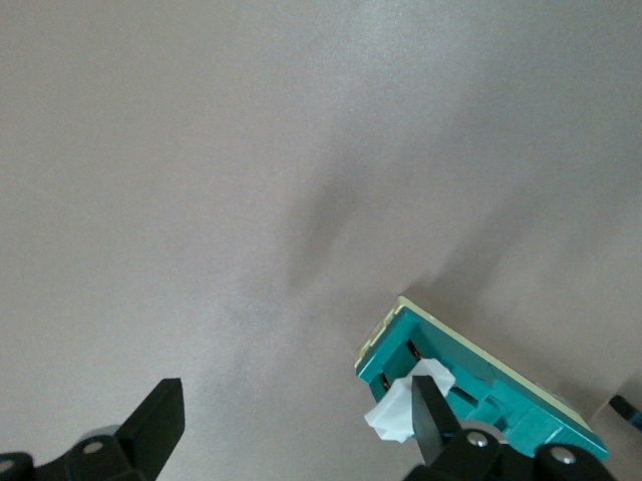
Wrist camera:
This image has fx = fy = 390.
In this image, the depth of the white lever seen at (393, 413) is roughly 16.4 centimeters.
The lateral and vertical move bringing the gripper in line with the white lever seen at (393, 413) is 4.1 centimeters right and 1.3 centimeters down.
